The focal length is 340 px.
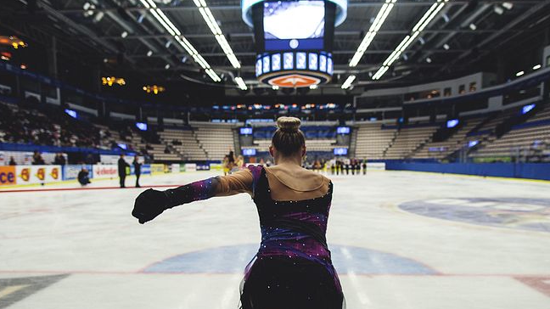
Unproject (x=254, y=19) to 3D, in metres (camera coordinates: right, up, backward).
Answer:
(-1.09, 7.14, -18.01)

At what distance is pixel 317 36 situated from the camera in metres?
18.3

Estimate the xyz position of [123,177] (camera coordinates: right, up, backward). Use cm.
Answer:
(-652, -101, -1467)

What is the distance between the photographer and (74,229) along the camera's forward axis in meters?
5.86

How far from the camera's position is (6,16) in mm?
22624

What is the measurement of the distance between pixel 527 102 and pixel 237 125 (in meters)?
37.1

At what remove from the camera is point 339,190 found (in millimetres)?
13387

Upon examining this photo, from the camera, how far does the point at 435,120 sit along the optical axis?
43.9 metres

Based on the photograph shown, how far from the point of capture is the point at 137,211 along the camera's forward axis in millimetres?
1278

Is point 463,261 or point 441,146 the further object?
point 441,146

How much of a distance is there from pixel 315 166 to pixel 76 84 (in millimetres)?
26219

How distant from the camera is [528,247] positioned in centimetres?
430

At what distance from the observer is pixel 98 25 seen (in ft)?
83.6

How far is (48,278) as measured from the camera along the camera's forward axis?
3.36 meters

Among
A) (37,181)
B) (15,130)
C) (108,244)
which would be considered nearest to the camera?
(108,244)

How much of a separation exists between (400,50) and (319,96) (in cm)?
2490

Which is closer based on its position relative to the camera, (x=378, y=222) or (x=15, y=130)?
(x=378, y=222)

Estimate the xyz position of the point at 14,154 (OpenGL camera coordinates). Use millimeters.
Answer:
(-13736, 14, -18082)

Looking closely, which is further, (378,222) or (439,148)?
(439,148)

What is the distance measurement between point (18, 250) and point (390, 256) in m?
4.79

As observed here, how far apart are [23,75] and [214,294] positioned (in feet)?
101

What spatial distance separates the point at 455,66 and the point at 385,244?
37431 mm

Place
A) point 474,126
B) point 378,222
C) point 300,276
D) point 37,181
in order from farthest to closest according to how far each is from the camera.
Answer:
point 474,126, point 37,181, point 378,222, point 300,276
